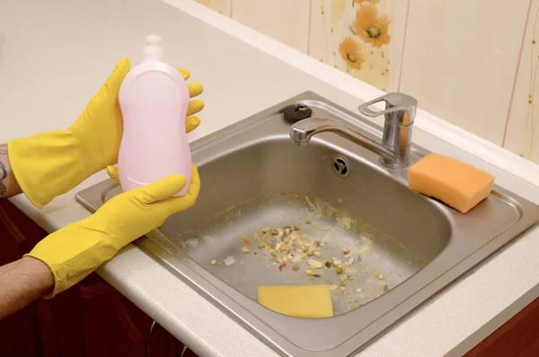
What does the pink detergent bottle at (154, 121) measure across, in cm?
approximately 8.4 centimeters
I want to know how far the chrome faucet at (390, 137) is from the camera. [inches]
approximately 66.7 inches
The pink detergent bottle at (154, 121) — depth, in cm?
approximately 152.1 centimeters
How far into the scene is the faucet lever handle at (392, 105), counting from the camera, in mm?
approximately 1640 millimeters
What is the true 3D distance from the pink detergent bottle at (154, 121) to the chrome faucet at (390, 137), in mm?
approximately 385 millimeters
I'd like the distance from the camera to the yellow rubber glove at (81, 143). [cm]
approximately 161.1 centimeters
